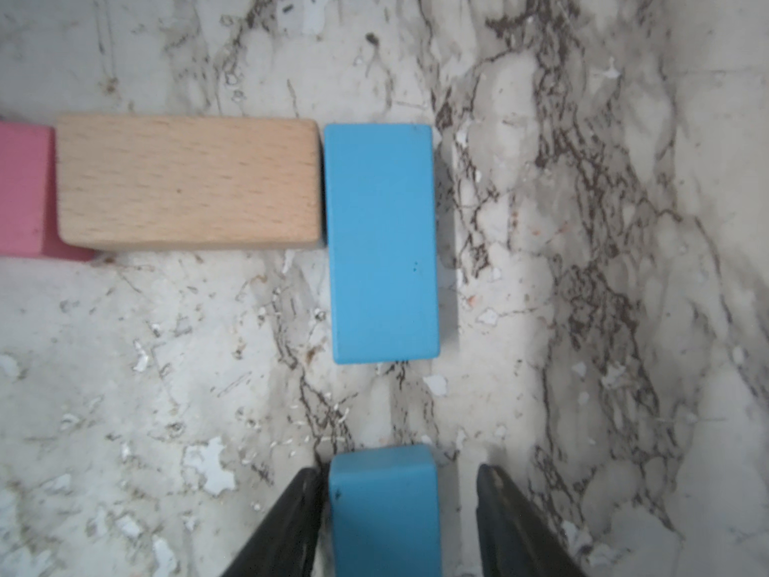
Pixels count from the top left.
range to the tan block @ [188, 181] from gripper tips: 9.3 cm
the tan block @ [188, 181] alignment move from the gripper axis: 5.0 cm to the left and 7.5 cm up
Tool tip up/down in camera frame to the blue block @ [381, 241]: up
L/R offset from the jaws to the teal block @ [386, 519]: 0.2 cm to the left
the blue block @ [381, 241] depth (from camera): 8.7 cm
